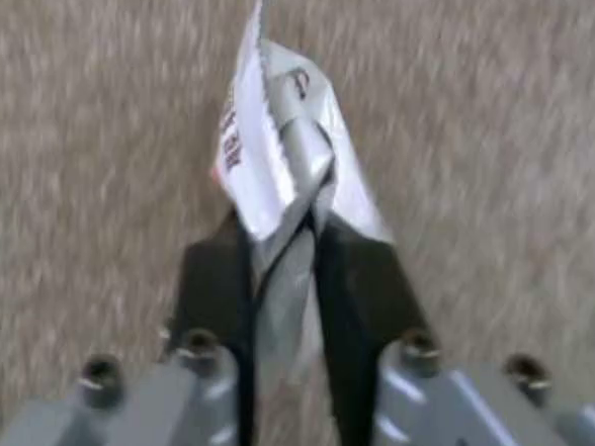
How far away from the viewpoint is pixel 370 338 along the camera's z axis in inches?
3.54

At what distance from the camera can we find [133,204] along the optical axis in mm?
139

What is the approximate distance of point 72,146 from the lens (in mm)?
140

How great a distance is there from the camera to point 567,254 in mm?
141

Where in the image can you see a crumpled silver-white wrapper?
[273,140]

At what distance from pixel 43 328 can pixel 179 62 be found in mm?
71

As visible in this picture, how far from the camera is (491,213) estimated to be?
0.143 m

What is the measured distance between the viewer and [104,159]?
0.141 metres

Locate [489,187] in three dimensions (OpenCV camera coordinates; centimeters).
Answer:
(5.3, -0.7, 14.5)

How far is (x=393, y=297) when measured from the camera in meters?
0.098

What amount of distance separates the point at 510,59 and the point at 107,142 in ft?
0.398

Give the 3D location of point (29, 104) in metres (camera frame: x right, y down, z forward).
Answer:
(-0.081, -0.027, 0.141)

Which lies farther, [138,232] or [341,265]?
[138,232]

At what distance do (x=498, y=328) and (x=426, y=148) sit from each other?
0.139 ft

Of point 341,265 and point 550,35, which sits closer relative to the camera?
point 341,265

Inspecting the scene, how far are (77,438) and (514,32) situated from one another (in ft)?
0.486

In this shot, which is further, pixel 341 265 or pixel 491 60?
pixel 491 60

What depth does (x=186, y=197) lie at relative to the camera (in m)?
0.143
